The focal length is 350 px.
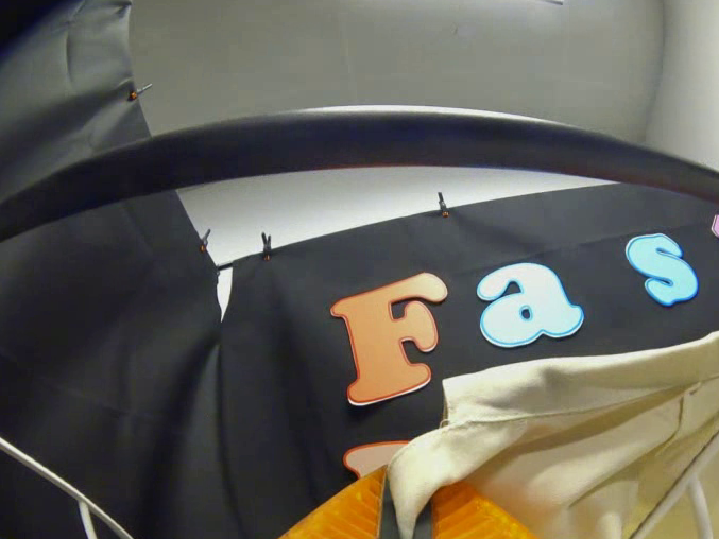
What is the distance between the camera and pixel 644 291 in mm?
535

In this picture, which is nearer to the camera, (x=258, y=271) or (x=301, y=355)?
(x=301, y=355)

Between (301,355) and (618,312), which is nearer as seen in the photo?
(618,312)

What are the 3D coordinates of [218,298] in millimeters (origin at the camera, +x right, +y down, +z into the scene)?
(-410, 85, 919)

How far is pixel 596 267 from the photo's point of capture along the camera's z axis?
2.054ft

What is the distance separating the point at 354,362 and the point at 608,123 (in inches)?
92.66

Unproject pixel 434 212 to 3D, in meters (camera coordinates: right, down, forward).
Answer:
(0.203, -0.181, 0.908)

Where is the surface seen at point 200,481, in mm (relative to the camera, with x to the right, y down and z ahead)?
(-337, 450, 492)

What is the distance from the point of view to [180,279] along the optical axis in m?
0.75

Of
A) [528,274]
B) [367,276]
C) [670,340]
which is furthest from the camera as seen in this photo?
[367,276]

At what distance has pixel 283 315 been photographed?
854mm

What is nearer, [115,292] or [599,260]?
[115,292]

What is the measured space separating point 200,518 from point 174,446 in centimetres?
17.1

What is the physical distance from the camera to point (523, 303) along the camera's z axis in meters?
0.65

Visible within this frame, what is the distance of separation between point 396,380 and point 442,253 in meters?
0.37

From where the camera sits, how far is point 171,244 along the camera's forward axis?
0.72 metres

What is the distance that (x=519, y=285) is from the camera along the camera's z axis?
0.68m

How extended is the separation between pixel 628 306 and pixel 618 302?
0.92 inches

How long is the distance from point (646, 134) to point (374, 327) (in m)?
2.55

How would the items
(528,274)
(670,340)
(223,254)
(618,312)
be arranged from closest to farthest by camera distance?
(670,340) < (618,312) < (528,274) < (223,254)

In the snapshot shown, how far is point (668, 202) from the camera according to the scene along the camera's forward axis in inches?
24.74

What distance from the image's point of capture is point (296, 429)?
24.81 inches

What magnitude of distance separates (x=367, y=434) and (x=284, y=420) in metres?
0.20
